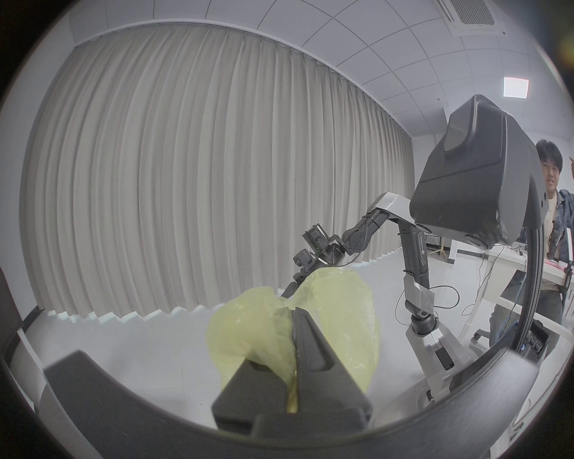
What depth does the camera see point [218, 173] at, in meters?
1.092 m
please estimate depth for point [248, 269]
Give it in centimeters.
130.6 cm
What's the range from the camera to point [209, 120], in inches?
38.2 in
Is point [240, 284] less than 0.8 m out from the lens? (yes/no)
No
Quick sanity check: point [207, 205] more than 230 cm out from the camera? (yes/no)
No
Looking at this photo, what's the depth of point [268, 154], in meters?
1.240 m
